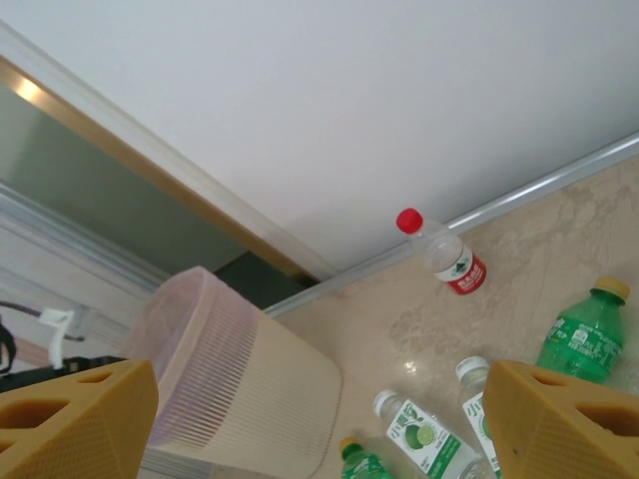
The segment joining the red label seen at (473, 278) and the cap seen at (409, 222) has a length of 5.2 inches.
The straight-line distance between the green bottle seen at (582, 348) and the red-capped bottle seen at (444, 253) is 7.4 inches.
The photo places the red-capped bottle seen at (444, 253) at a depth of 20.6 inches.
The real width of the cap seen at (409, 222) is roughly 1.2 inches.
